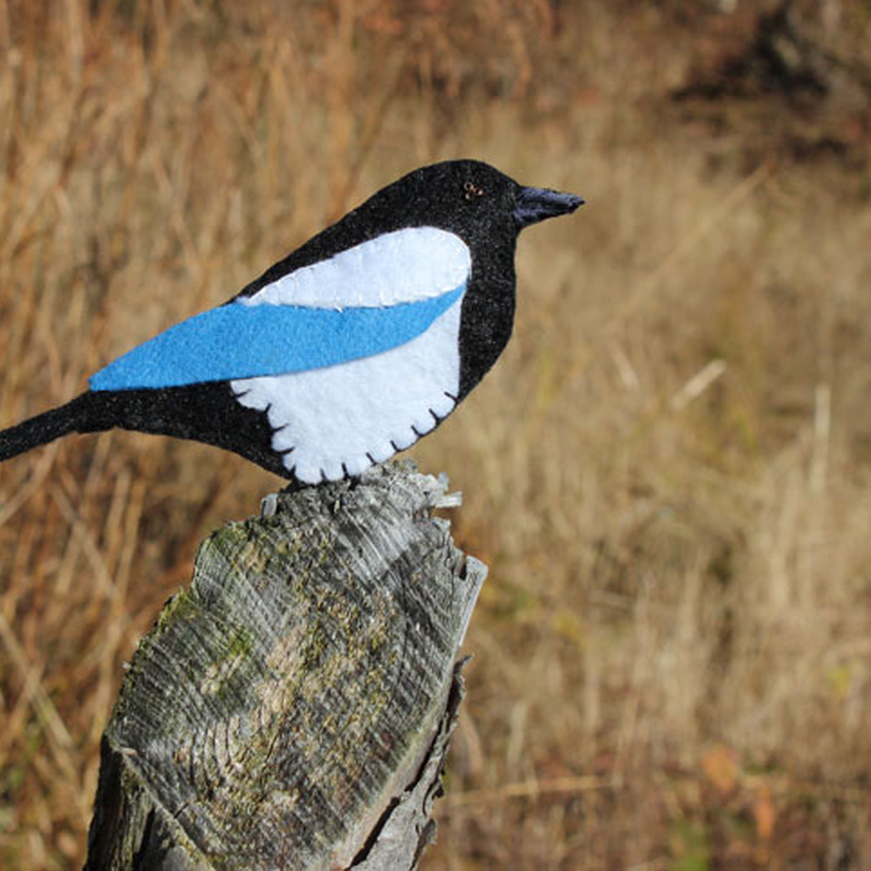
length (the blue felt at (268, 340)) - 77 millimeters.
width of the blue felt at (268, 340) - 14 millimeters.
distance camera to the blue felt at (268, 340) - 317 millimeters.
